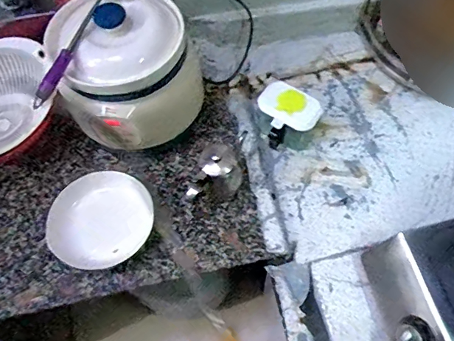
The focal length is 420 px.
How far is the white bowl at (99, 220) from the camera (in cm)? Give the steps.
Edge pixels: (46, 221), (154, 221)
Real span ≈ 18.4 cm
Apparent span = 154 - 46 = 108 px
Depth = focal length · real span / apparent span = 420 · 18.4 / 108 = 71.6 cm
